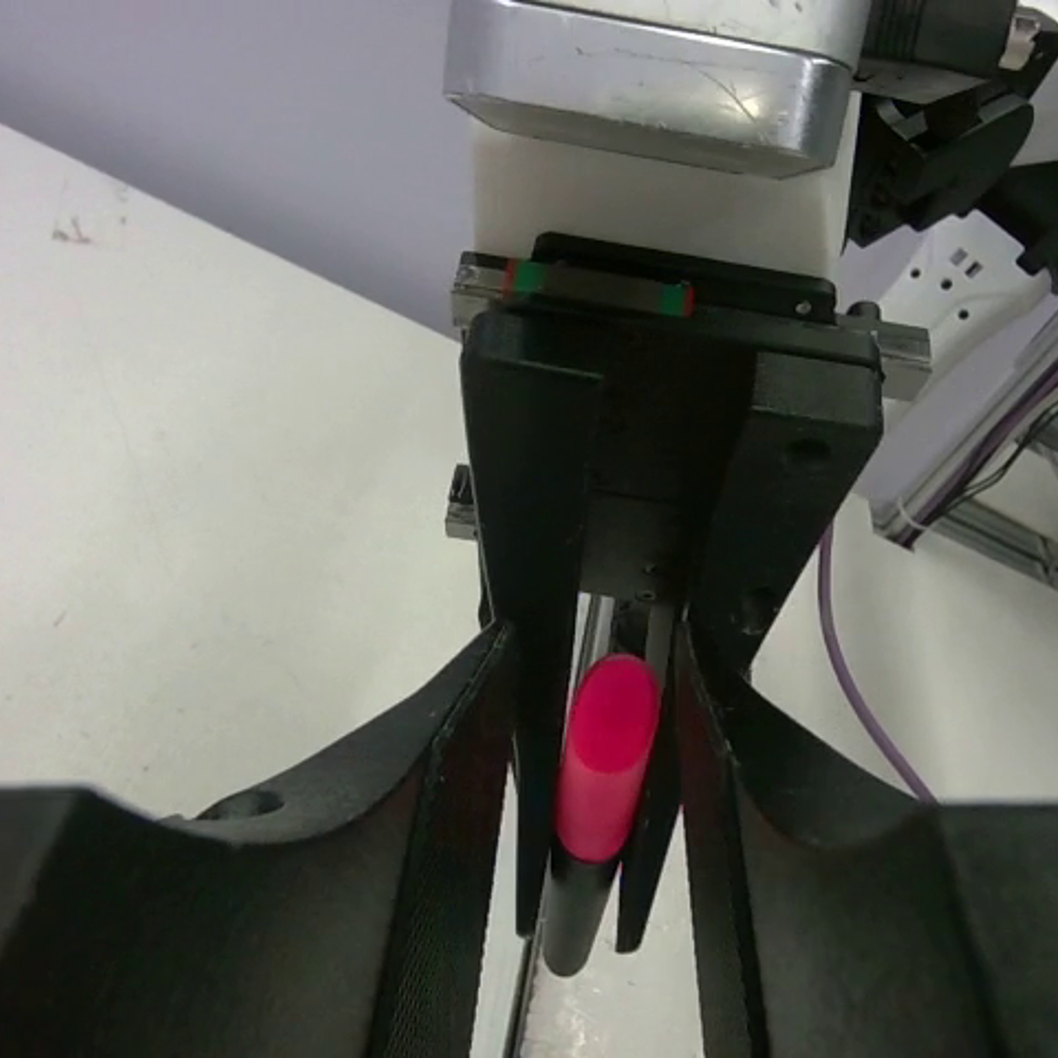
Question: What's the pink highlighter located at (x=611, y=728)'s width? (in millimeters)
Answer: 14mm

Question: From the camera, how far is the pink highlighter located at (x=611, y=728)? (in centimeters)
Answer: 15.3cm

